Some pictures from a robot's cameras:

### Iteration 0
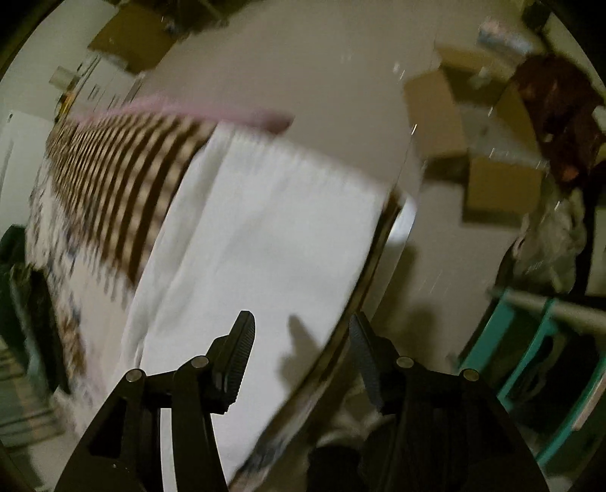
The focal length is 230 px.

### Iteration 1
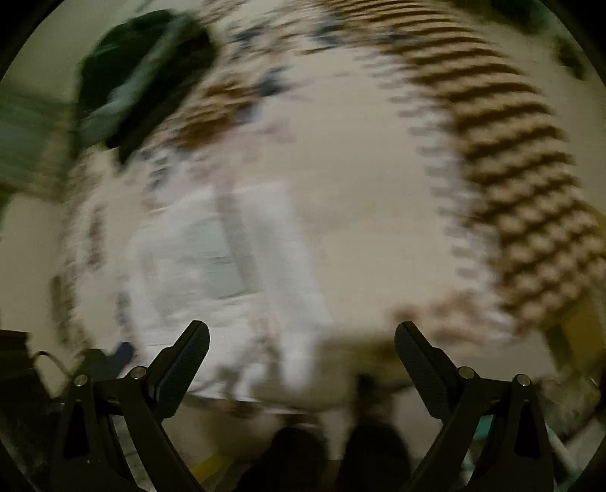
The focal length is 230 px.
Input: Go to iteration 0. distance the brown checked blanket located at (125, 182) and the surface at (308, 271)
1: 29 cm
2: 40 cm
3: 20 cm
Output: 1
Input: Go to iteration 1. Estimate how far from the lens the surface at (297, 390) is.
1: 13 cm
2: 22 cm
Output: 2
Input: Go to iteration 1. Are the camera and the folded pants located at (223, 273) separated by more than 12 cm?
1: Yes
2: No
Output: 1
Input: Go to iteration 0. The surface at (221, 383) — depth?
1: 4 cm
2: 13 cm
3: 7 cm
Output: 3
